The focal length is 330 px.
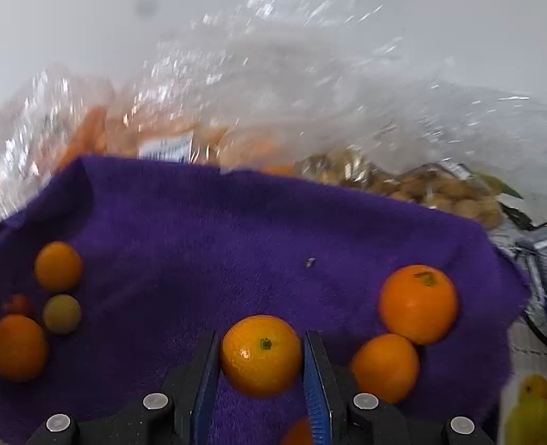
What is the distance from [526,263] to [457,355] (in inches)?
4.11

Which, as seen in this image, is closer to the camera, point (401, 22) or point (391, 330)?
point (391, 330)

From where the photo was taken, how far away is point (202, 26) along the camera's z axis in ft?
0.820

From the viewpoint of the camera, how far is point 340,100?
215 millimetres

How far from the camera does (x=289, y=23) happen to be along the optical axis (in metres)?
0.214

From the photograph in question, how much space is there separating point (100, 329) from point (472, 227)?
0.764 ft

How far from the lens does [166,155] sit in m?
0.244

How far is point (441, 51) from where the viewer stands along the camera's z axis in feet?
0.574

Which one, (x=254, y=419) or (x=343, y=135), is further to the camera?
(x=343, y=135)

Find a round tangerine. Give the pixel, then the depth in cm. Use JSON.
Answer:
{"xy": [261, 355], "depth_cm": 9.9}

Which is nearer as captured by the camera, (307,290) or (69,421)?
(69,421)

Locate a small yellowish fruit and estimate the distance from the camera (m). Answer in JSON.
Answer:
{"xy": [62, 313], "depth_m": 0.155}

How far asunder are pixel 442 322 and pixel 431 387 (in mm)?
32

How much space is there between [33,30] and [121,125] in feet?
0.859

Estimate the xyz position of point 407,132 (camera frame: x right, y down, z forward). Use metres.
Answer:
(0.086, -0.060, 0.192)

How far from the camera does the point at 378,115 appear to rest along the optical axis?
0.668 ft

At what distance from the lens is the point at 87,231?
0.228m

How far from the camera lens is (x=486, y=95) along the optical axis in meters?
0.159

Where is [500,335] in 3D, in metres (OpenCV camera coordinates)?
(0.112, 0.051, 0.123)
